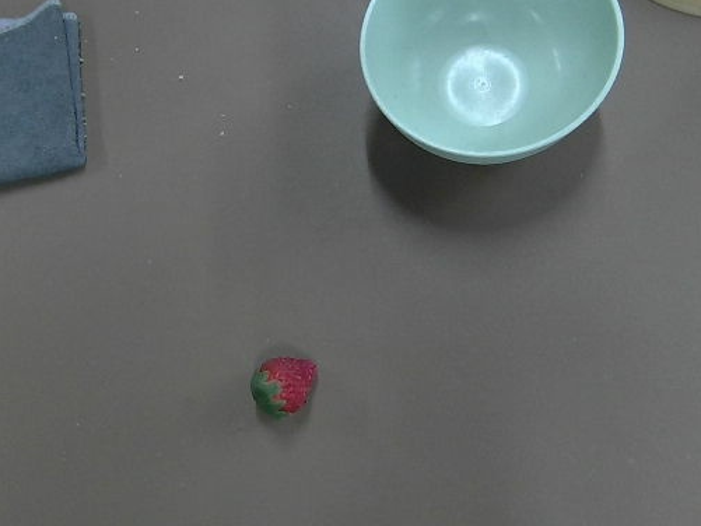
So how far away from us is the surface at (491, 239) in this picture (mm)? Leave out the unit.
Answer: 367
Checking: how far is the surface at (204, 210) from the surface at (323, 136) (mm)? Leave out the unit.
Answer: 87
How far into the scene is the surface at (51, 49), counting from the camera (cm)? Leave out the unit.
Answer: 43.1
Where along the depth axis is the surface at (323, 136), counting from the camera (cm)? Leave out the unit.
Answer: 39.7
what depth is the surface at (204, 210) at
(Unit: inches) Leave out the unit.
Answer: 15.7
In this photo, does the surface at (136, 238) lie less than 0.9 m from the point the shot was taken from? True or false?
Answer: True.
